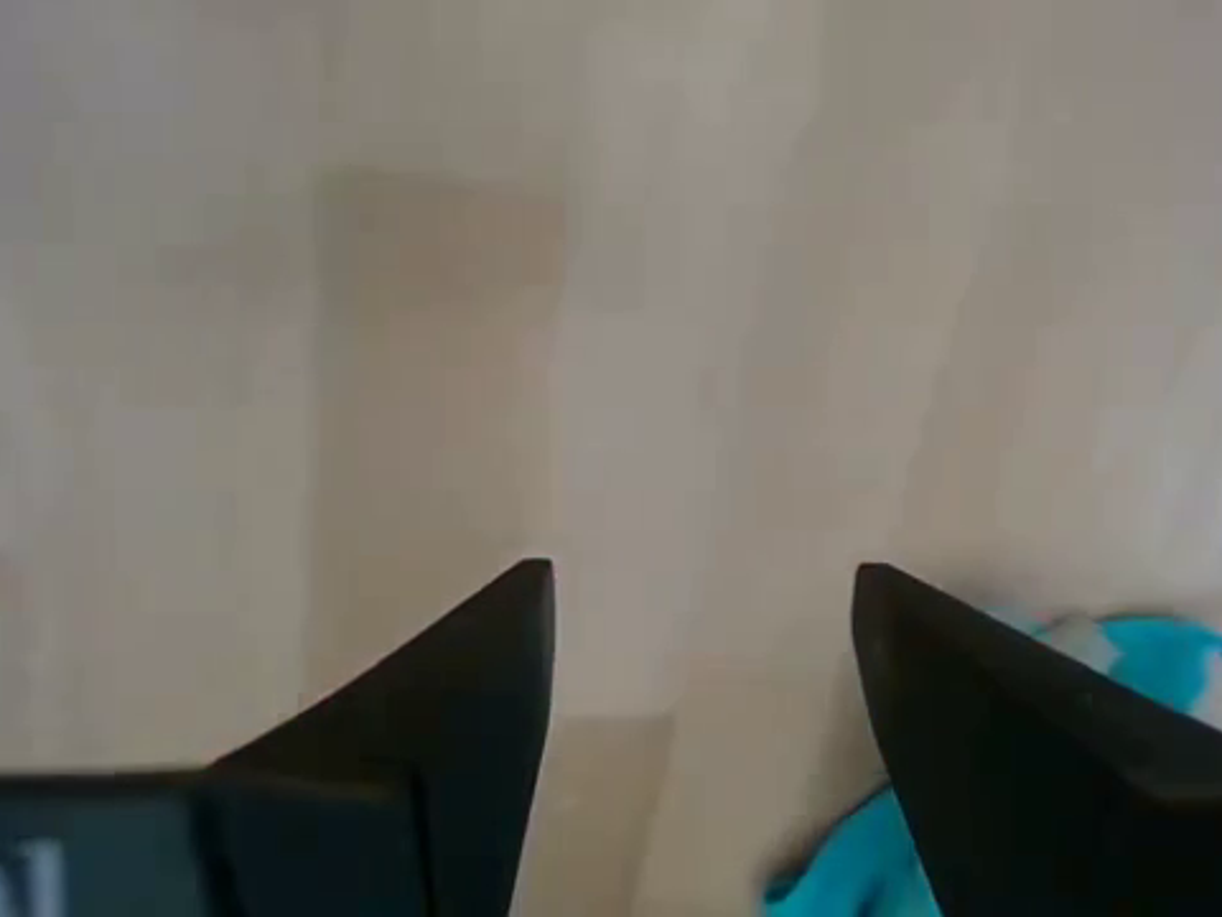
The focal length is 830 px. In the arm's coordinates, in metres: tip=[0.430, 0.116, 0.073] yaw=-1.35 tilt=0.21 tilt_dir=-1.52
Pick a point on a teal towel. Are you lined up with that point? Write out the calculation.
Teal towel: pixel (861, 880)
Where the gripper would land: (620, 405)
Error right in the picture ~ 0.075 m
Error up in the picture ~ -0.160 m
Picture right, in the arm's axes = (cos(yaw), sin(yaw)) = (cos(-1.35), sin(-1.35)) = (0.219, -0.976)
Picture up, in the arm's axes = (-sin(yaw), cos(yaw)) = (0.976, 0.219)
Move = error right * picture right + error up * picture up = 0.075 * (0.219, -0.976) + (-0.160) * (0.976, 0.219) = (-0.140, -0.108) m
New position = tip + move = (0.430, 0.116) + (-0.140, -0.108) = (0.290, 0.008) m
Length of the move = sqrt((-0.140)**2 + (-0.108)**2) = 0.177 m
Lined up (within 0.02 m)? 0.177 >= 0.02, so no
